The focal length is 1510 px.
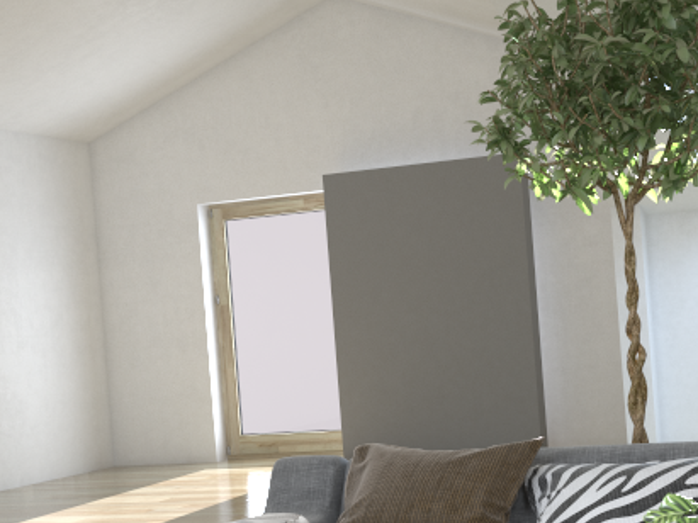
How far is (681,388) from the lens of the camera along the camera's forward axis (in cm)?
1021

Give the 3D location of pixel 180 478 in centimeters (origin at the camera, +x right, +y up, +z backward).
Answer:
(-126, -163, -1133)

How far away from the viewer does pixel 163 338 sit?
1274cm

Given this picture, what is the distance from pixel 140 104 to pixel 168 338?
77.2 inches

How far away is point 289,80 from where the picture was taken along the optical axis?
40.4ft

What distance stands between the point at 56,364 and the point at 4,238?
1.16 m

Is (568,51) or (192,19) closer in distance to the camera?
(568,51)

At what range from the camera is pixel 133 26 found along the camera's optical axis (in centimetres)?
1107

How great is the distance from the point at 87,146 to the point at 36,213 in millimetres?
1018

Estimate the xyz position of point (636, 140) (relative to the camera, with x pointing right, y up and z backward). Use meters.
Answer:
(0.75, 0.32, -3.96)

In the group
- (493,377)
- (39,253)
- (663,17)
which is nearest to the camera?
(663,17)

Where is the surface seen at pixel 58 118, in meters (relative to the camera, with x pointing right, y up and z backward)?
(-2.30, 1.13, -12.16)

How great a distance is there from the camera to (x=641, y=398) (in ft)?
13.7

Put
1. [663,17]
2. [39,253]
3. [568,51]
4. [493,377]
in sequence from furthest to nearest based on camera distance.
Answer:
[39,253], [493,377], [568,51], [663,17]

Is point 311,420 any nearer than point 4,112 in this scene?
No

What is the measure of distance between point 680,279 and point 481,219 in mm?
1740

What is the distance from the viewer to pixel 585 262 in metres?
11.3

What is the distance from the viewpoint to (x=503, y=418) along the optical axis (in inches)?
443

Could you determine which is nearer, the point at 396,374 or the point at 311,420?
the point at 396,374

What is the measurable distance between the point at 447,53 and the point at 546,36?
7694 millimetres

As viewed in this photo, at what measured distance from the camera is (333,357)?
1237 cm

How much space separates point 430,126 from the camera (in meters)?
11.8

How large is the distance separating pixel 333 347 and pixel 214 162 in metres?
1.82
